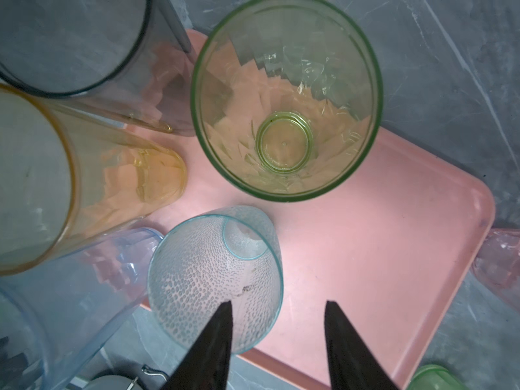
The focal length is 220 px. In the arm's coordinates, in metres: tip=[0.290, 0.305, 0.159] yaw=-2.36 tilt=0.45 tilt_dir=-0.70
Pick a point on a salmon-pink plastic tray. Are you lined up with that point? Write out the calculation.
Salmon-pink plastic tray: pixel (380, 244)
Where the gripper would land: (277, 238)
Gap right in the picture ≈ 0.110 m
Gap up in the picture ≈ -0.005 m
Picture right, in the arm's axes = (cos(yaw), sin(yaw)) = (cos(-2.36), sin(-2.36)) = (-0.710, -0.704)
Picture up, in the arm's axes = (-sin(yaw), cos(yaw)) = (0.704, -0.710)
Move = gap right × picture right + gap up × picture up = 0.110 × (-0.710, -0.704) + (-0.005) × (0.704, -0.710) = (-0.082, -0.074) m
Goal = tip + move = (0.290, 0.305) + (-0.082, -0.074) = (0.208, 0.231) m
Distance to move = √((-0.082)² + (-0.074)²) = 0.110 m
Lined up (within 0.02 m)? 0.110 ≥ 0.02, so no
